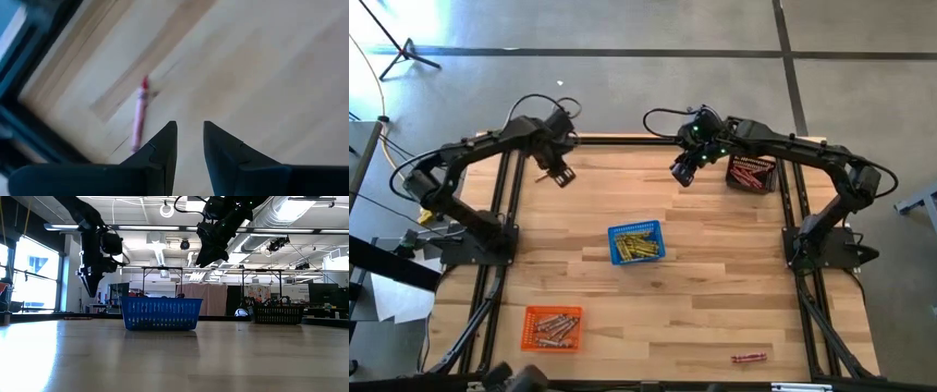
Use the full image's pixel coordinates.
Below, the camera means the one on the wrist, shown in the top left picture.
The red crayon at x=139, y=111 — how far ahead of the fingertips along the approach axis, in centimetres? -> Still 7.8 cm.
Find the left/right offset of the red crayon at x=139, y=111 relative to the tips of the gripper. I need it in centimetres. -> From here, 4.9 cm to the left.
